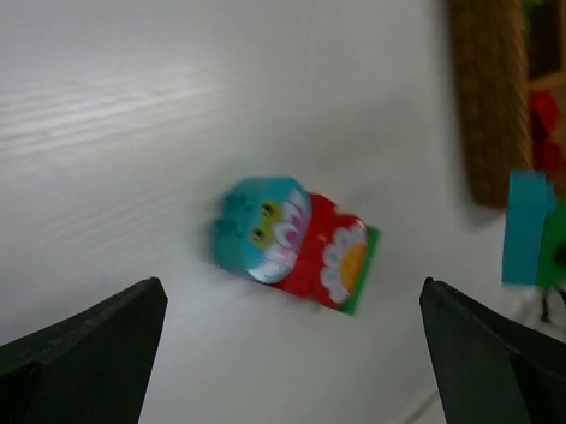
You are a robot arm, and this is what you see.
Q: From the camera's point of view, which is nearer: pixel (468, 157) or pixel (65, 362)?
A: pixel (65, 362)
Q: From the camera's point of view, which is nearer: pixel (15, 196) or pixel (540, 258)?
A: pixel (15, 196)
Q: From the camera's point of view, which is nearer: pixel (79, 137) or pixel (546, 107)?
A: pixel (79, 137)
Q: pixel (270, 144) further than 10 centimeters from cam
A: yes
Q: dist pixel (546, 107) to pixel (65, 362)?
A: 52.0 centimeters
